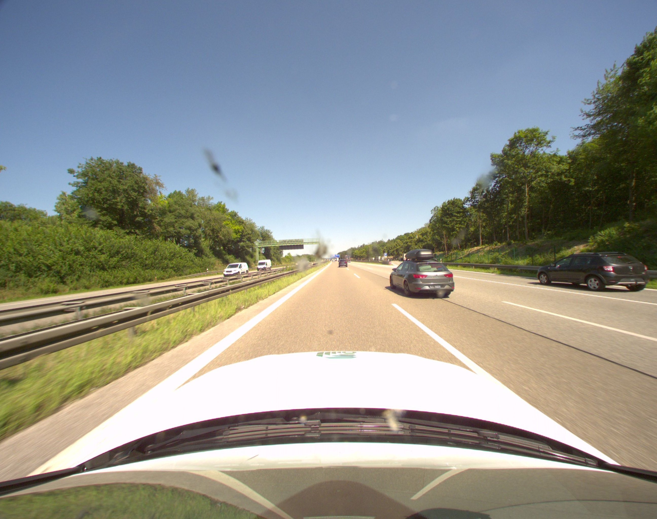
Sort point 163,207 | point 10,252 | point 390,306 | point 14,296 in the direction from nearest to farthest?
1. point 390,306
2. point 14,296
3. point 10,252
4. point 163,207

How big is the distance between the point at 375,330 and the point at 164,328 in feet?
14.8

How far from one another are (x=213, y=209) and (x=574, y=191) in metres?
73.3

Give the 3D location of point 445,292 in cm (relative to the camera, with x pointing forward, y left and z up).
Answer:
(778, -356, -107)

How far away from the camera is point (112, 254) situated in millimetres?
29187

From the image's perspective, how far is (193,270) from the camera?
44.4 metres

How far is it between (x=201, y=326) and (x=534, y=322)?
7637 mm

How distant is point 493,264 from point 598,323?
25726mm

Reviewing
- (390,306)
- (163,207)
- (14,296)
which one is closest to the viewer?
(390,306)

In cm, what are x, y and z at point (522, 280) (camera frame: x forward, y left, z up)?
(1598, -1230, -144)

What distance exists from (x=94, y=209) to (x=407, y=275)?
4363cm

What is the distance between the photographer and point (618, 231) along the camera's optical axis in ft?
61.3

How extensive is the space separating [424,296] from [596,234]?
74.9ft

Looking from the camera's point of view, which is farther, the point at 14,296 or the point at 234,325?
the point at 14,296

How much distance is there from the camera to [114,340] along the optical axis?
14.9 ft

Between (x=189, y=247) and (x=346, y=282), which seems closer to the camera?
(x=346, y=282)

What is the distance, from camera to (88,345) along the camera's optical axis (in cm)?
367

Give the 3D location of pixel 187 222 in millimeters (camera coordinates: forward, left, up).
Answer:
(47174, 27962, 6755)

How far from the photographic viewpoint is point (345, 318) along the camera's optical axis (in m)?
6.60

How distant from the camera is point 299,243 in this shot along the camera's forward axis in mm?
79682

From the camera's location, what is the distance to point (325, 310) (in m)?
7.75

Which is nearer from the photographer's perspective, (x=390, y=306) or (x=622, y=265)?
(x=390, y=306)

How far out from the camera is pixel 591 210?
37.2 m
